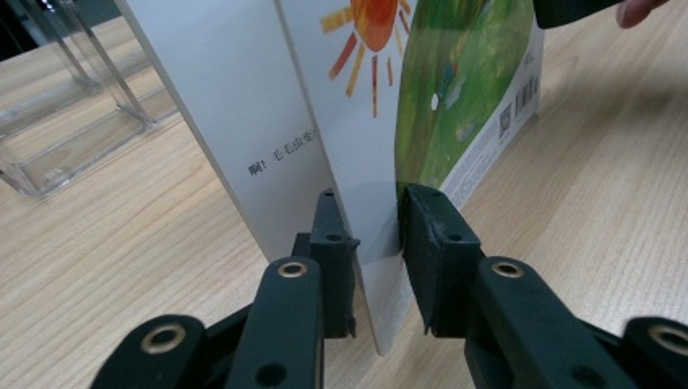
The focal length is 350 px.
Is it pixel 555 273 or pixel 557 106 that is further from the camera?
pixel 557 106

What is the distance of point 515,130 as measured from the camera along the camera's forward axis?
19.8 cm

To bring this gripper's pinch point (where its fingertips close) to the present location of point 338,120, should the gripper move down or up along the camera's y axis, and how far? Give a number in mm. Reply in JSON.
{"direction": "up", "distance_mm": 21}

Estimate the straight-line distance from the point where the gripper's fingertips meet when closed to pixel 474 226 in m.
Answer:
0.072

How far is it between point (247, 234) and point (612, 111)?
22.0 centimetres

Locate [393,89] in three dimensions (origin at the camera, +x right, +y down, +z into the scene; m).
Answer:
(0.011, -0.023, 0.079)

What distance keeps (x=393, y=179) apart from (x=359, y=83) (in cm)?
2.6

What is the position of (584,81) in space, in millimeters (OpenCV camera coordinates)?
(158, -74, 229)

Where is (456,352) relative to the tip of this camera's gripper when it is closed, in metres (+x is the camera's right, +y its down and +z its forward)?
(0.031, 0.050, 0.014)

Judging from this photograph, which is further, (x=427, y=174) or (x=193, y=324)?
(x=427, y=174)

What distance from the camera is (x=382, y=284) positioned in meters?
0.090

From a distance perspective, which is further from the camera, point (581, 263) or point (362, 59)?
point (581, 263)

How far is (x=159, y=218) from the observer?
190mm

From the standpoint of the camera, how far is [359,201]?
76 millimetres

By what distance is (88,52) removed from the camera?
0.220 metres

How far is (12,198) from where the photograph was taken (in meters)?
0.215

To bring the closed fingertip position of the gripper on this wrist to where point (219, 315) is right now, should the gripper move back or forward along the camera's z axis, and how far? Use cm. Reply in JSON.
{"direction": "forward", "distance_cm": 3.4}

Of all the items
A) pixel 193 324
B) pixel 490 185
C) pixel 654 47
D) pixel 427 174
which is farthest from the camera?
pixel 654 47

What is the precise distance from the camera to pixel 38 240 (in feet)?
0.621

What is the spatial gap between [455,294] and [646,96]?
226 millimetres

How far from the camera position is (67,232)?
0.191 metres

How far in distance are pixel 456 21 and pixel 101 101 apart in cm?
29.8

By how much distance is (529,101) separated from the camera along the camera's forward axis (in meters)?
0.201

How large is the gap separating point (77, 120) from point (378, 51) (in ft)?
0.954

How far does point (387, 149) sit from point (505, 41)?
104 mm

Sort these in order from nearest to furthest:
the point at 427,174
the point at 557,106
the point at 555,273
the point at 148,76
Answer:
the point at 427,174 < the point at 555,273 < the point at 557,106 < the point at 148,76

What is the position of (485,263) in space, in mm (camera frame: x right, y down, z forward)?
(28, 13, 69)
